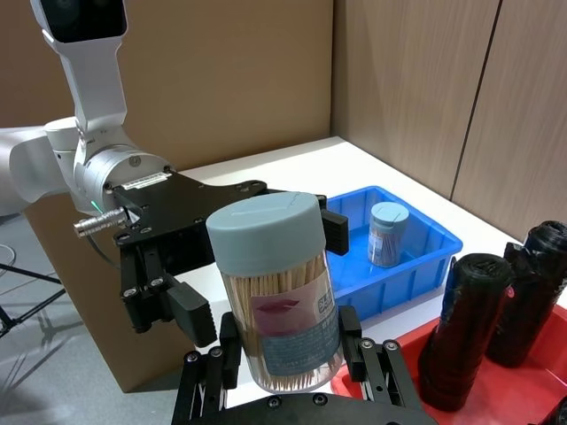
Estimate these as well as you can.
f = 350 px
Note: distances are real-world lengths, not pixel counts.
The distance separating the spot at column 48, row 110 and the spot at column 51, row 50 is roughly 3.9 inches.
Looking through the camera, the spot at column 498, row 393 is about 13.4 inches away.
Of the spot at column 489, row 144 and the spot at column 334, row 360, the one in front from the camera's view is the spot at column 334, row 360.
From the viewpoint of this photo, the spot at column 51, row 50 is 22.1 inches away.
